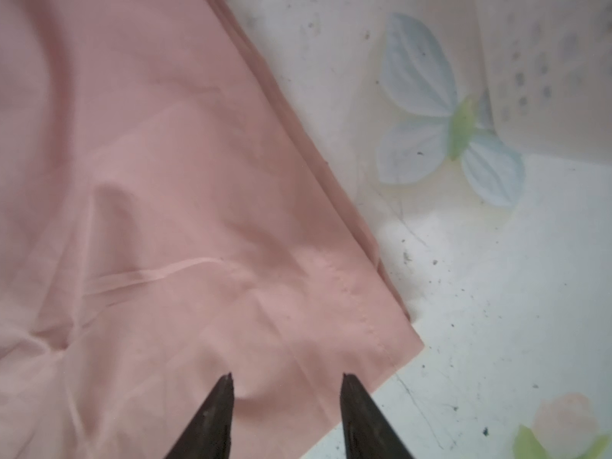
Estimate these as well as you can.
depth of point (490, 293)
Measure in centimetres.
Approximately 16.4 centimetres.
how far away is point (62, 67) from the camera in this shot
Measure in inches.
Approximately 5.2 inches.
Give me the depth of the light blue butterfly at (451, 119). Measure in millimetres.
Approximately 153 millimetres.
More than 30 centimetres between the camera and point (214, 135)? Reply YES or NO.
NO.
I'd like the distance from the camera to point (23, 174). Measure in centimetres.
Approximately 13.2 centimetres.
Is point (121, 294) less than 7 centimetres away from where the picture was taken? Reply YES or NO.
NO.
